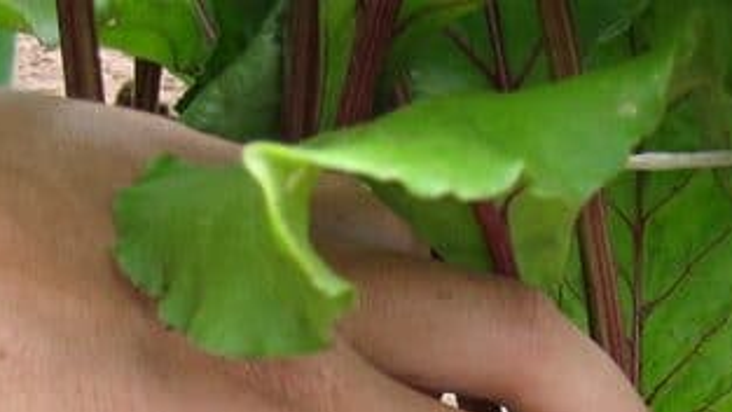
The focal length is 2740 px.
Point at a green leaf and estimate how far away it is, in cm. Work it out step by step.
Location: (415, 150)
Opposite edges: (129, 277), (663, 104)
Apparent span = √((663 − 129)² + (277 − 104)²) = 561 px
Real span ≈ 9.1 cm
Distance = focal length × real span ÷ apparent span = 2740 × 9.1 ÷ 561 = 44.4 cm
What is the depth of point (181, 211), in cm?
45.5
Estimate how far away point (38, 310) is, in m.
0.463
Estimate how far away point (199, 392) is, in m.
0.473
